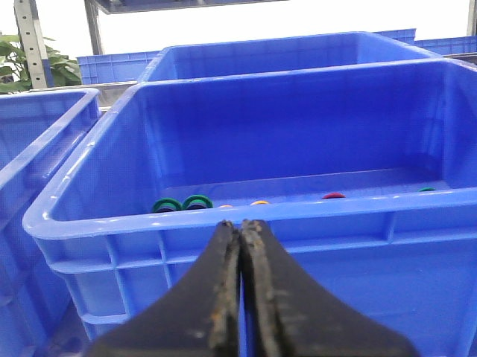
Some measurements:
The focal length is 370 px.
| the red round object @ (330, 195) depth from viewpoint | 443 mm. |
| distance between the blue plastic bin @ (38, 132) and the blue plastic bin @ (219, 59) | 391 mm. |
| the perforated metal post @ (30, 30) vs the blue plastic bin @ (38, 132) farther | The perforated metal post. |
